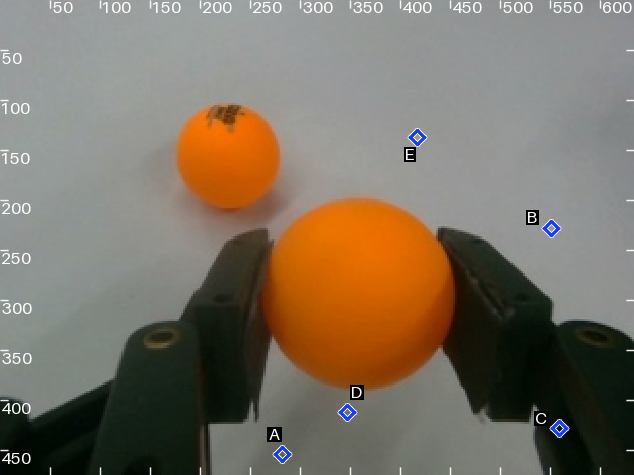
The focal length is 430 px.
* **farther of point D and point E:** Point E.
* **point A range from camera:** 0.136 m.
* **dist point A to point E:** 0.161 m.
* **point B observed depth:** 0.205 m.
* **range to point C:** 0.059 m.
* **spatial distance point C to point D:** 0.096 m.
